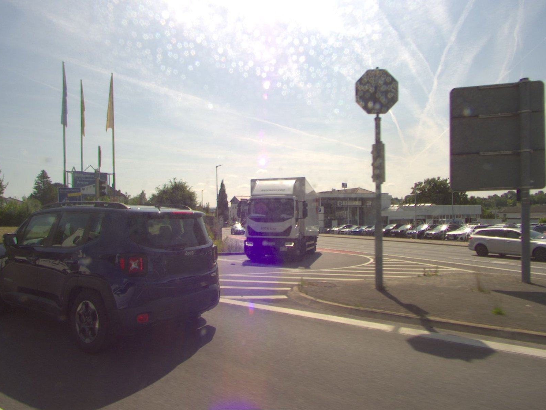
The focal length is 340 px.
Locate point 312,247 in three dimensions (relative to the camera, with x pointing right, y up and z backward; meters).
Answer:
(2.17, -2.30, -19.06)

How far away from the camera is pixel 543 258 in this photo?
1616 centimetres

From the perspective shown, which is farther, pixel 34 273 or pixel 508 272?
pixel 508 272

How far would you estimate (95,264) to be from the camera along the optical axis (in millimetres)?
3503

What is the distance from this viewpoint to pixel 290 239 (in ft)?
43.5

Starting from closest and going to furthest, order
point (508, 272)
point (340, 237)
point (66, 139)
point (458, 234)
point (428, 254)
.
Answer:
point (508, 272) < point (428, 254) < point (66, 139) < point (458, 234) < point (340, 237)

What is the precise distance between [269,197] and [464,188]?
6.87 m

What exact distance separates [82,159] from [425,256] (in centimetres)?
2503

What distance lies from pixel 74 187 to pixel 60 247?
22.0 metres

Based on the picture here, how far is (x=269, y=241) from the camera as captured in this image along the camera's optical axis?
532 inches

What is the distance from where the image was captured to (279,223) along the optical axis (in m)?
13.3

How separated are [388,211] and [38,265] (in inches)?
2770

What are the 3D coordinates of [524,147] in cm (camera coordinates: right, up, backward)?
(656, 144, -921)

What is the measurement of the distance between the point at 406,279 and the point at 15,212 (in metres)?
45.8

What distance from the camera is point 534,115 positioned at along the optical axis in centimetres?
942

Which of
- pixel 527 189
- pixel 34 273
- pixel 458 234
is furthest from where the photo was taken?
pixel 458 234

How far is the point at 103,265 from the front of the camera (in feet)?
11.2

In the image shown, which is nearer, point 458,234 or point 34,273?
point 34,273

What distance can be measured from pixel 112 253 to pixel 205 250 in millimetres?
975

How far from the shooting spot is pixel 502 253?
17799 millimetres

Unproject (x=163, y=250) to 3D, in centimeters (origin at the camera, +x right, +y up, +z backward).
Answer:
(-110, -44, -329)

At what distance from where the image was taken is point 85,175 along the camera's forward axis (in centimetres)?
2323

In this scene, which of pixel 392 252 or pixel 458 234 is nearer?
pixel 392 252
